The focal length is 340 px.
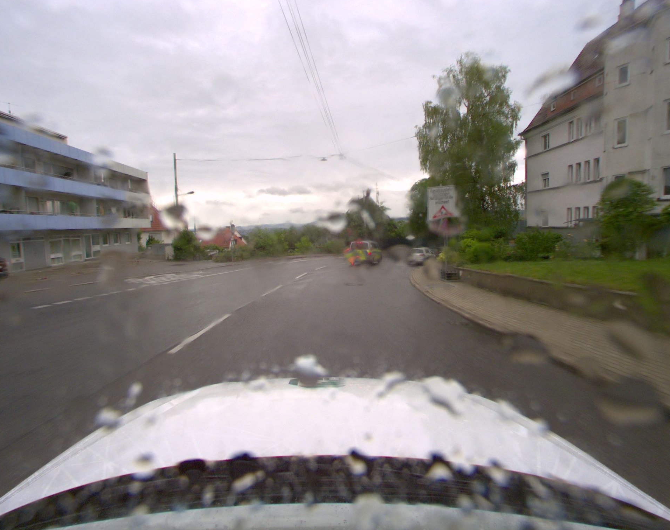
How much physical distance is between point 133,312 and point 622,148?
24000 mm

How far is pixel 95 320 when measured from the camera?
7.22 m

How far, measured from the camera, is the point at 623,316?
596 cm

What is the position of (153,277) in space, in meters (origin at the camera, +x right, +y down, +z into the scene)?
(-9.52, 0.65, 17.10)

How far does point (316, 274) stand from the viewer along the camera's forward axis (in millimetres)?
19353

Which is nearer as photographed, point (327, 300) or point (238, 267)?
point (327, 300)

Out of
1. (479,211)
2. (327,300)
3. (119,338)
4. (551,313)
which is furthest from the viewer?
(479,211)

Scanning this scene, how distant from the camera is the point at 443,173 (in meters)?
29.8

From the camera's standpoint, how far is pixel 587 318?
6.53m

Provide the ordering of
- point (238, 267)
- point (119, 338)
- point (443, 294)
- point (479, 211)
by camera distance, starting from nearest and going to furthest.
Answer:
1. point (119, 338)
2. point (443, 294)
3. point (238, 267)
4. point (479, 211)

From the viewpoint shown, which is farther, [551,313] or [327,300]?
[327,300]

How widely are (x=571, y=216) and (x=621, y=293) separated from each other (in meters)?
22.9

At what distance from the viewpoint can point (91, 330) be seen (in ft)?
20.7

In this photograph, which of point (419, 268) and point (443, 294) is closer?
point (443, 294)

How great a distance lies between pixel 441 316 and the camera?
25.7 ft

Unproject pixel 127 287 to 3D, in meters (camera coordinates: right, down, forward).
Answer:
(-8.35, 0.88, 13.10)

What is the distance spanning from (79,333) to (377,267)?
21.8 meters

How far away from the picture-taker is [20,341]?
5.50m

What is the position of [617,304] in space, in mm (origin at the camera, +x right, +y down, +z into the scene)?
(4697, 627, 6067)

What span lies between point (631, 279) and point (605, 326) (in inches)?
47.4

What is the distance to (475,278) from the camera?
40.0 ft

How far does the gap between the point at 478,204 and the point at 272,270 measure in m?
23.7

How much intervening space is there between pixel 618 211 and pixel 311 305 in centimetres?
916
